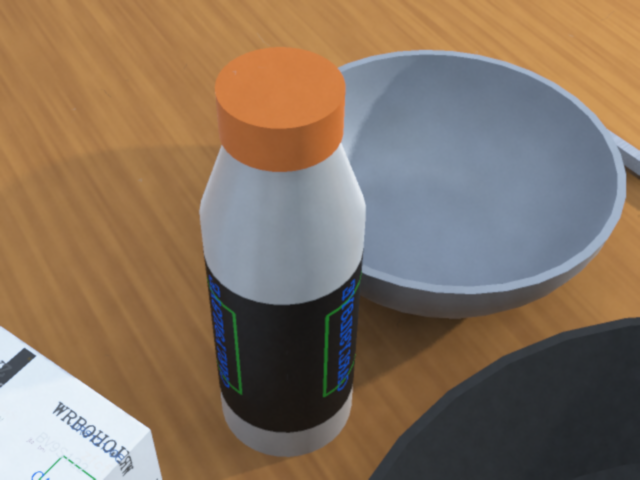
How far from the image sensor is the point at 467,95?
37.2 cm

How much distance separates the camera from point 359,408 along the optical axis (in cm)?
30.3

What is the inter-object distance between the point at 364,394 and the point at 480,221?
91 mm

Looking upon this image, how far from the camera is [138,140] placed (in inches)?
15.43

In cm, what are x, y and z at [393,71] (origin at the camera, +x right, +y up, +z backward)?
(3.0, 6.8, -36.7)

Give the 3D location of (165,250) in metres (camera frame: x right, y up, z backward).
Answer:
(-0.060, -0.004, -0.349)

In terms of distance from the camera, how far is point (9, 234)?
0.354 metres

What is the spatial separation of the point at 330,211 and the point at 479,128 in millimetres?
170

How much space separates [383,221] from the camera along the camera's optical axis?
356 mm

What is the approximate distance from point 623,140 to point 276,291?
216mm

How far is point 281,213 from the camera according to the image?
215mm

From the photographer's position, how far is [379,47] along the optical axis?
44.0 centimetres

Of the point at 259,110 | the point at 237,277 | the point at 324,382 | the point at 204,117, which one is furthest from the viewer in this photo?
the point at 204,117

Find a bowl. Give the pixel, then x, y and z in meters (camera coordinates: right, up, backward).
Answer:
(474,182), at (0.063, 0.024, -0.371)

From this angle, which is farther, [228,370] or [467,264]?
[467,264]

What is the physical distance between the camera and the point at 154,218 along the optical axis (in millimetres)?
361

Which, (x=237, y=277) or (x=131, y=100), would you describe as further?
(x=131, y=100)
